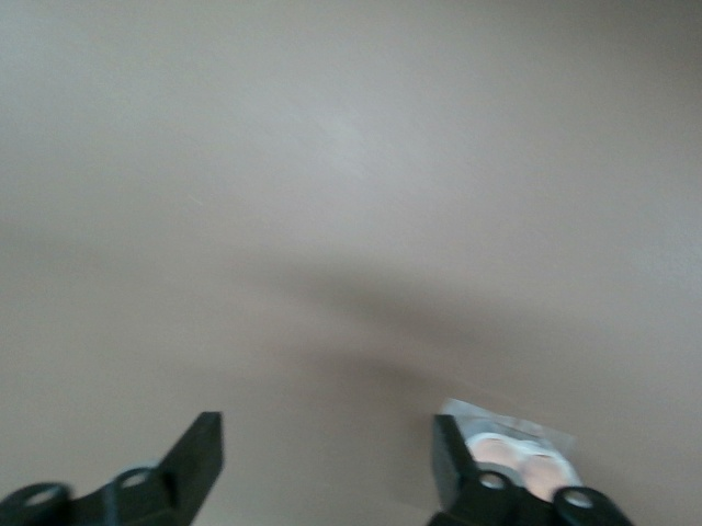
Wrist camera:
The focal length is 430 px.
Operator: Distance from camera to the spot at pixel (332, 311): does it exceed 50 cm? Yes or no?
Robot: No.
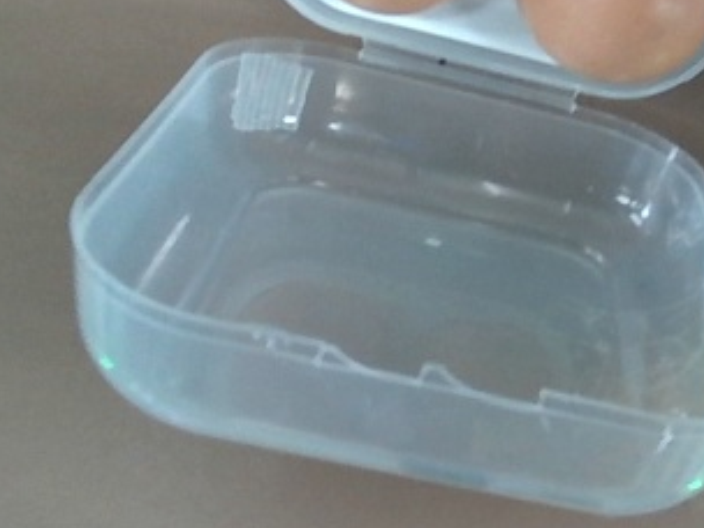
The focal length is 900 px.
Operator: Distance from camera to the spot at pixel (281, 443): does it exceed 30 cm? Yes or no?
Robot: No.
